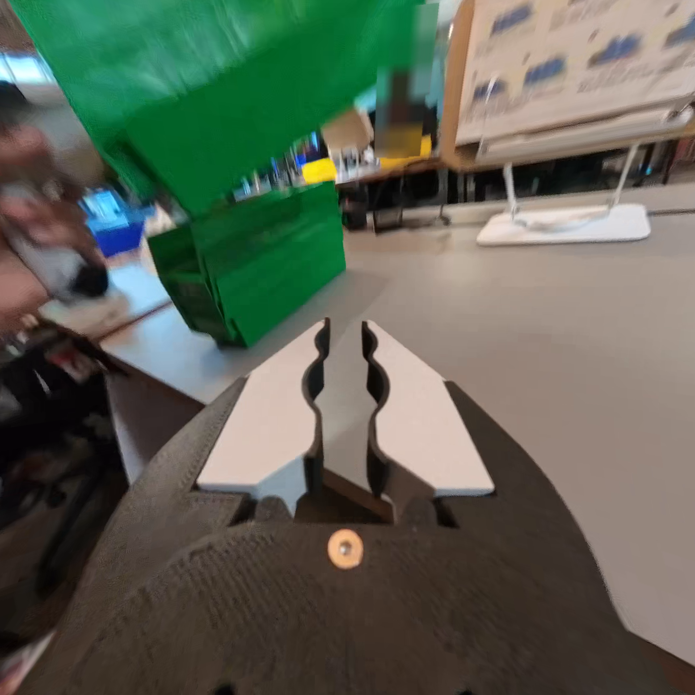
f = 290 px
Relative to the camera, the standing bin near x=270, y=271 sits at a depth of 408 millimeters.
In terms of distance to the camera, between the lifted bin near x=210, y=86 and the white stand near x=564, y=225 the larger belongs to the white stand.
The point at x=613, y=55 and the table near x=526, y=357 differ in depth, and the closer of them is the table near x=526, y=357.
